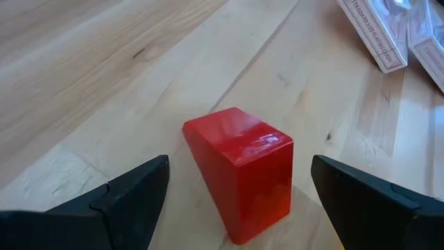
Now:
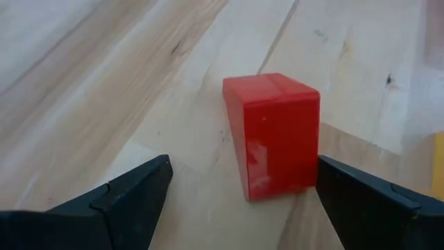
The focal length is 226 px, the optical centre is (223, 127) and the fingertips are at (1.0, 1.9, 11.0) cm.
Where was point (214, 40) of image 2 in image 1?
[181, 56]
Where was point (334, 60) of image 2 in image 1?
[289, 105]
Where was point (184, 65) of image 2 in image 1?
[144, 74]
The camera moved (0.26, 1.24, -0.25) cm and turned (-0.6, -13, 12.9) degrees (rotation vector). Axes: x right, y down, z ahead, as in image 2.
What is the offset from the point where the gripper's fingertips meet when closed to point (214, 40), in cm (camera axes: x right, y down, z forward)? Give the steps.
In image 1: (181, 56)
Lens distortion: small
Without the rotation = (181, 56) rotated by (0.6, 13, -12.9) degrees = (218, 60)
Shift in y = 60 - 40 = 20 px
Pixels from centre = 60 - 127 = -67 px
Depth = (focal length × move down - pixels from centre × move ahead) / shift = (226 × 1.24 - (-67) × (-0.25)) / 20 = (280.24 - 16.75) / 20 = 263.49 / 20 = 13.2 cm
Right of the camera = (x - centre x) × depth / focal length = (214 - 223) × 13.2 / 226 = -0.5 cm
Down from the camera = (y - centre y) × depth / focal length = (40 - 127) × 13.2 / 226 = -5.1 cm
From the fingertips = (right, down, depth) - fingertips = (-0.5, -5.1, 13.2) - (1.0, 1.9, 11.0) = (-1.5, -7.0, 2.2) cm
Between the fingers? no
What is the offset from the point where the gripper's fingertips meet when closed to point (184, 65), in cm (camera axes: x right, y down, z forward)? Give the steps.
In image 1: (144, 74)
Lens distortion: small
Without the rotation = (144, 74) rotated by (0.6, 13, -12.9) degrees = (188, 87)
Shift in y = 87 - 65 = 22 px
Pixels from centre = 87 - 127 = -40 px
Depth = (focal length × move down - pixels from centre × move ahead) / shift = (226 × 1.24 - (-40) × (-0.25)) / 22 = (280.24 - 10) / 22 = 270.24 / 22 = 12.3 cm
Right of the camera = (x - centre x) × depth / focal length = (184 - 223) × 12.3 / 226 = -2.1 cm
Down from the camera = (y - centre y) × depth / focal length = (65 - 127) × 12.3 / 226 = -3.4 cm
From the fingertips = (right, down, depth) - fingertips = (-2.1, -3.4, 12.3) - (1.0, 1.9, 11.0) = (-3.1, -5.3, 1.3) cm
Between the fingers? no
